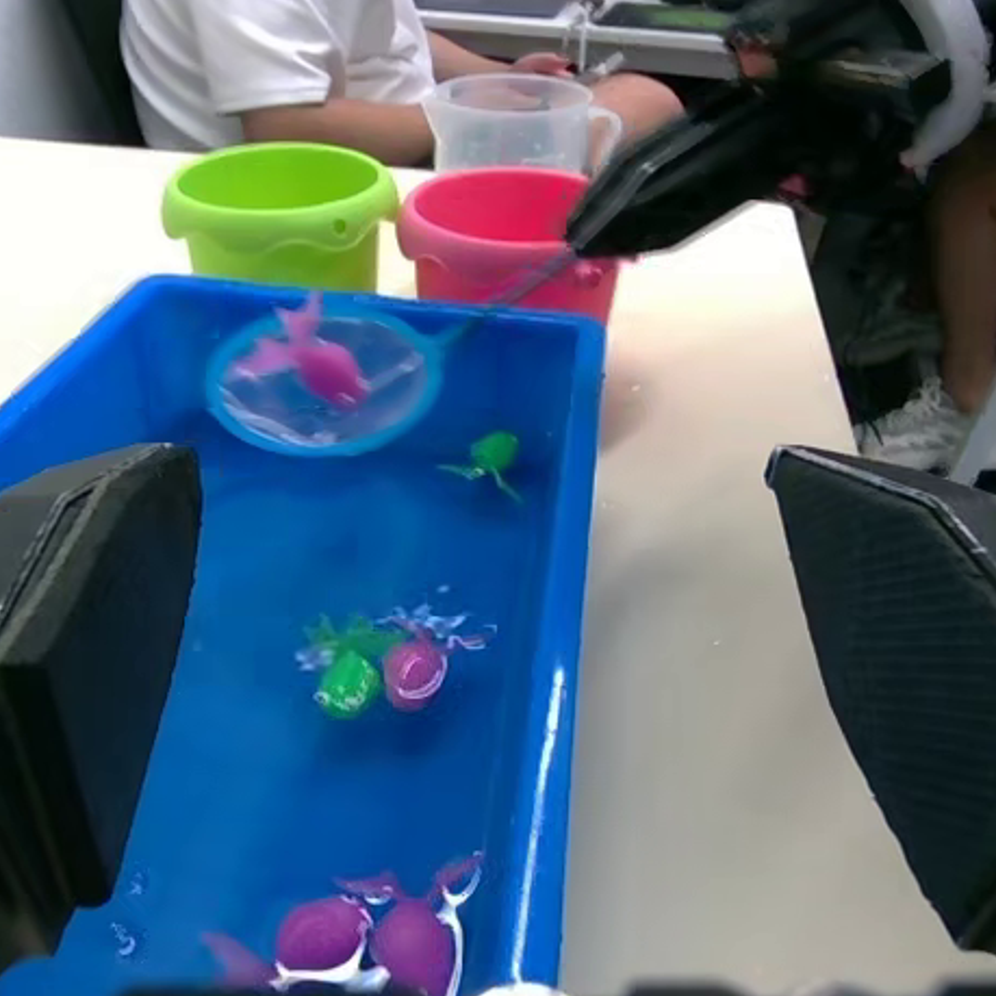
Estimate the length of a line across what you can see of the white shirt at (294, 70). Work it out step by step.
True size ≈ 33.5 cm
Endpoints: (129, 70), (430, 70)
Size in the image = 430 − 129 = 301 px
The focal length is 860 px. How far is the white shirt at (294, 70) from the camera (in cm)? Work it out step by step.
Depth = focal length × true size / size in the image = 860 × 33.5 / 301 = 95.7 cm
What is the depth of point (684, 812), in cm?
25.3
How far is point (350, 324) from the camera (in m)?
0.315
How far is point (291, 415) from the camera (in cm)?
29.9
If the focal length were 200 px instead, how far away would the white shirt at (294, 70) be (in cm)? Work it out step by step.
Depth = focal length × true size / size in the image = 200 × 33.5 / 301 = 22.3 cm
